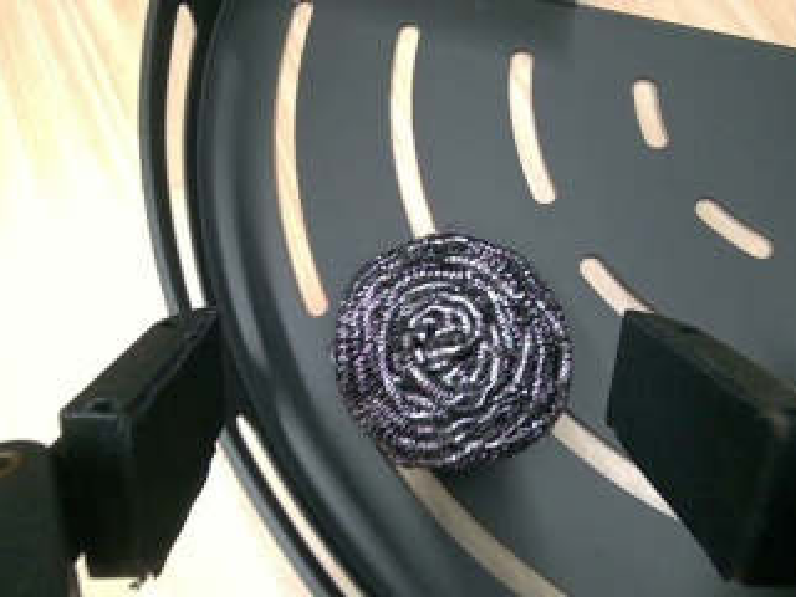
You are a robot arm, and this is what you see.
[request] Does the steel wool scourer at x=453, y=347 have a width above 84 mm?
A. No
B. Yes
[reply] A.
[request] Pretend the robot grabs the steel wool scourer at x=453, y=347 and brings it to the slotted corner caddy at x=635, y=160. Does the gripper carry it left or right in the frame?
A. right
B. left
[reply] A.
